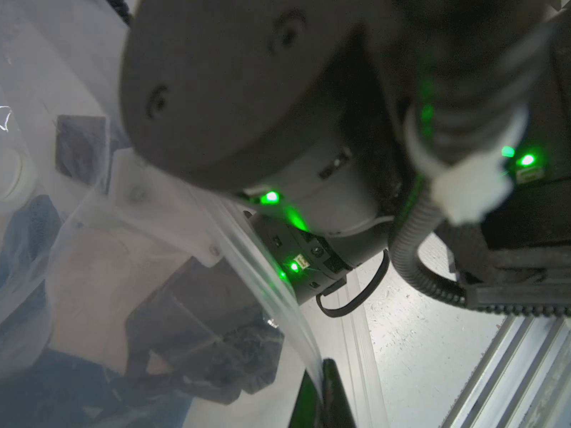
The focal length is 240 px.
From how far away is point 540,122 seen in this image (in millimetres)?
64

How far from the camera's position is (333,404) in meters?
0.065

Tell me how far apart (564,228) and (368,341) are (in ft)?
0.682

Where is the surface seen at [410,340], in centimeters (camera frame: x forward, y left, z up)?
(22.9, -12.5, -11.8)

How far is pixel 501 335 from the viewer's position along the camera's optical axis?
0.763 ft

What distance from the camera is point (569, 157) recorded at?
2.35 inches

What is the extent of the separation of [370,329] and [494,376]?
13.3 centimetres

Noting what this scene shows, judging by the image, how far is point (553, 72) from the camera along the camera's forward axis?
0.206ft

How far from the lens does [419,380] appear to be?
222 millimetres

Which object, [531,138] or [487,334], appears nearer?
[531,138]

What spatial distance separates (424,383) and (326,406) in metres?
0.225

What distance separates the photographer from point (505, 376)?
0.736ft

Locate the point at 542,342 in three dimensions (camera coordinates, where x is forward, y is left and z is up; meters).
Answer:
(0.230, -0.271, -0.127)

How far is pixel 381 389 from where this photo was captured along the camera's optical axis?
0.223 m

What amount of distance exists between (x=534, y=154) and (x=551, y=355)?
306mm

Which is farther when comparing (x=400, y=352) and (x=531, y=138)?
(x=400, y=352)

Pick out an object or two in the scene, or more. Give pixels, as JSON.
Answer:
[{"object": "vacuum bag", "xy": [268, 292]}]
